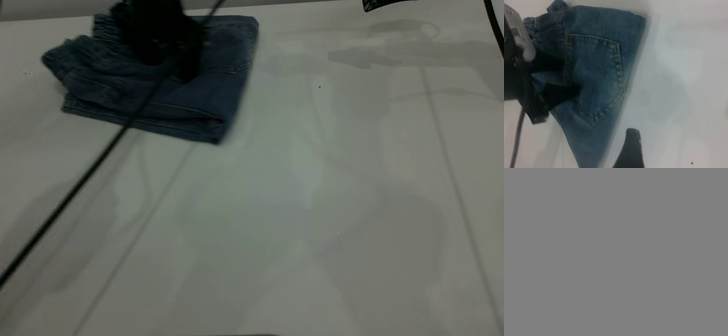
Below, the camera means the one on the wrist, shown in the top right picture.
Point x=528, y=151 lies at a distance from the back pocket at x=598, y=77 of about 331 millimetres.
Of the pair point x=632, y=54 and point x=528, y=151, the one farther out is point x=528, y=151.
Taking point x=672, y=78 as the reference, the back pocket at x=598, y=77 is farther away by 64 millimetres.
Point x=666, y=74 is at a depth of 253 millimetres.
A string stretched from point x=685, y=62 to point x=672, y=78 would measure 24 millimetres.
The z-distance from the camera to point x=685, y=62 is 235 millimetres.
